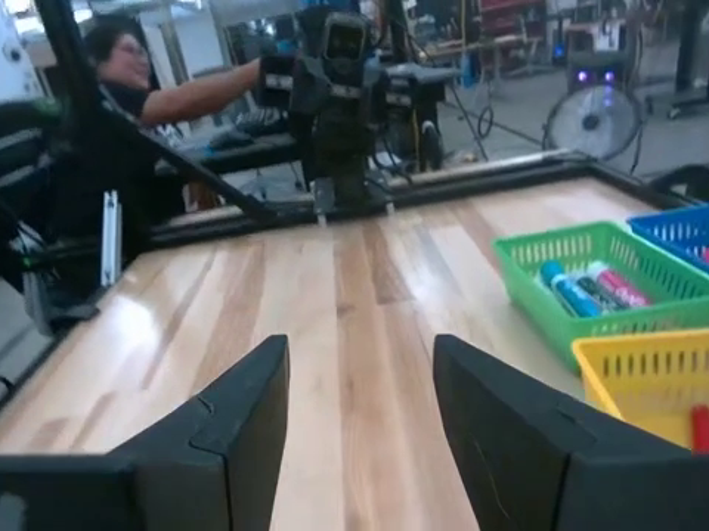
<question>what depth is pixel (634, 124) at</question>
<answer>3.257 m</answer>
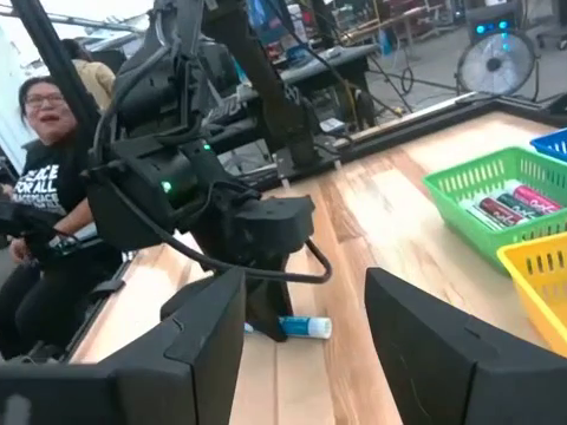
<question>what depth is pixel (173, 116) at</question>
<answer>0.312 m</answer>
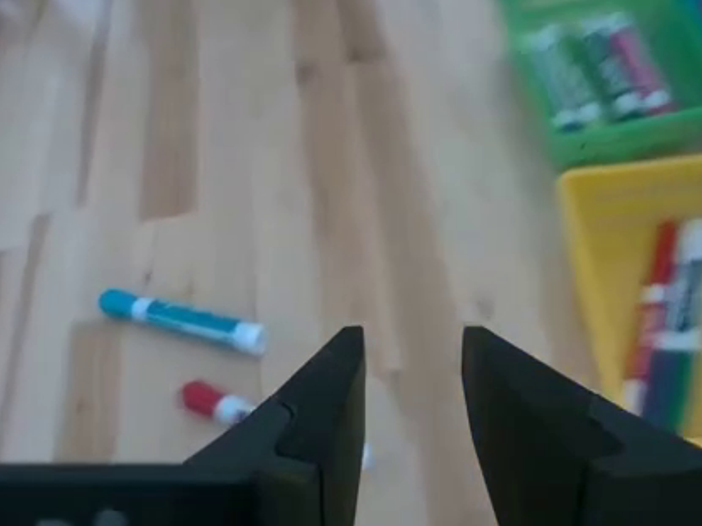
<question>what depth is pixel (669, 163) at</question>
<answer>0.295 m</answer>
